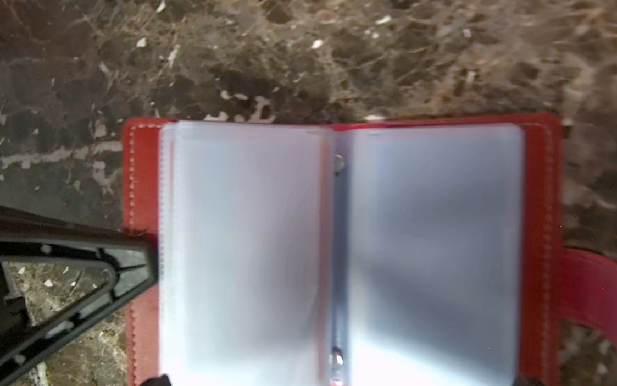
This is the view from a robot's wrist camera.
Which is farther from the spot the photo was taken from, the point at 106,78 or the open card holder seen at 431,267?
The point at 106,78.
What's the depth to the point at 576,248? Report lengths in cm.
About 11.6 cm.
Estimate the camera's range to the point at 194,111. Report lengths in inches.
About 7.2 in.
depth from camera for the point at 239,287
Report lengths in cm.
About 13.6 cm.
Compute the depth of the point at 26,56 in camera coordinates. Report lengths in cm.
About 23.9 cm.
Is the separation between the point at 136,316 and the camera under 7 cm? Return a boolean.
False
